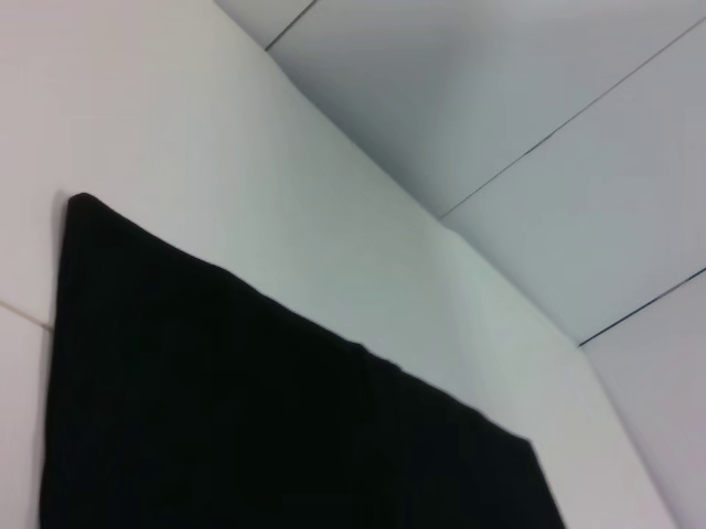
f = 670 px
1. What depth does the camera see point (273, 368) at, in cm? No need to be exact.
42
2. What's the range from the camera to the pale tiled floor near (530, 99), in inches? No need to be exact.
36
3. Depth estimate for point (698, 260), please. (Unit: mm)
1047
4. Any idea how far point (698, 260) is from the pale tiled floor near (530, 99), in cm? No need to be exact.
39
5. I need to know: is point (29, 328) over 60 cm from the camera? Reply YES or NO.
NO.
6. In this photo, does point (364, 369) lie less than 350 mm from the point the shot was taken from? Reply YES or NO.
NO.
